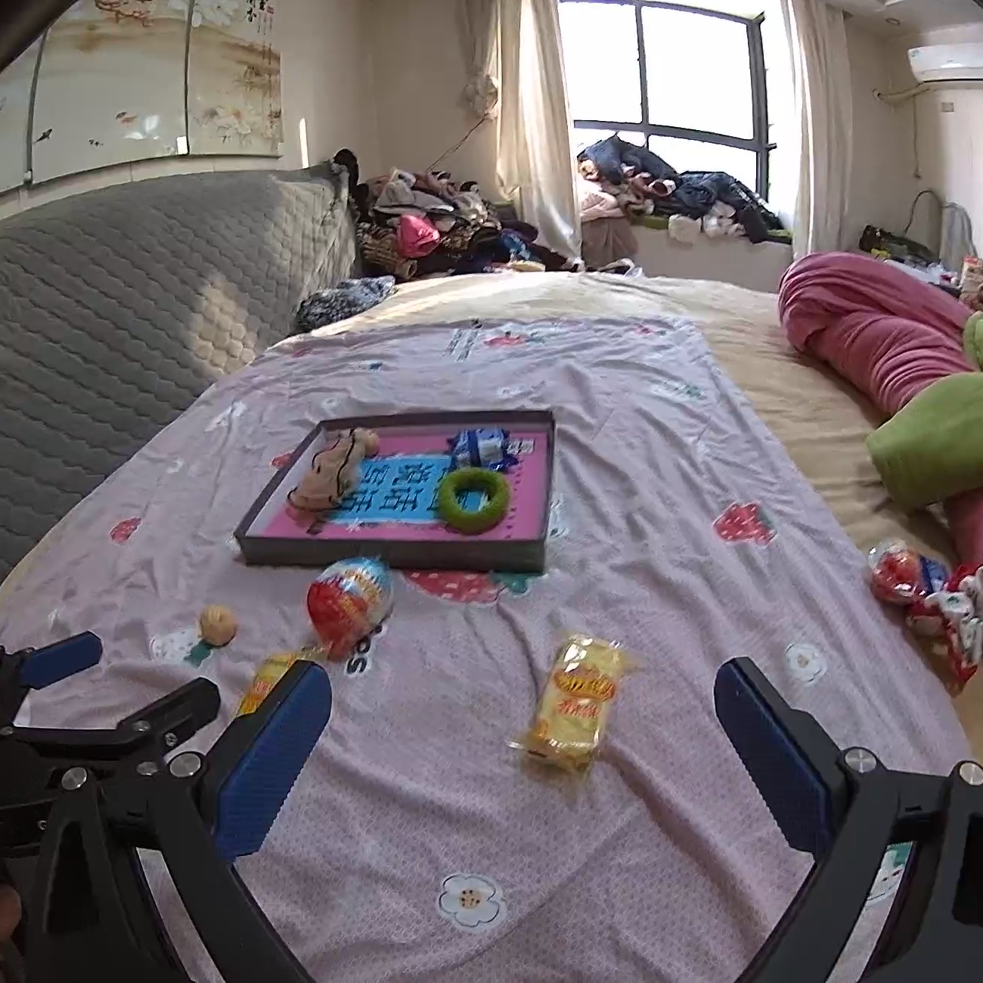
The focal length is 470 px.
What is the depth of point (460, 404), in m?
0.61
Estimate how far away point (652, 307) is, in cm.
108.5
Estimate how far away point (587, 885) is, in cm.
18.3
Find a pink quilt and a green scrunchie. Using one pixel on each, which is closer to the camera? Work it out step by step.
Pink quilt: pixel (847, 291), depth ≈ 61.9 cm
Green scrunchie: pixel (469, 479), depth ≈ 45.4 cm
Compare the depths: 45.4 < 61.9
Closer: green scrunchie
